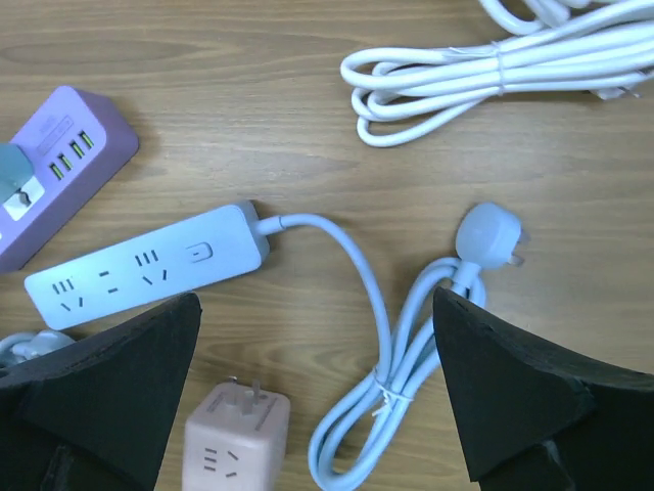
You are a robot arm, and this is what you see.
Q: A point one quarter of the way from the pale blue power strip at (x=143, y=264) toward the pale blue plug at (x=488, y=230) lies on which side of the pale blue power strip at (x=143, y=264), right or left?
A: right
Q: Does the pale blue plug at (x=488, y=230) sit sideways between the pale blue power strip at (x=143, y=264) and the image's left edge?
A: no
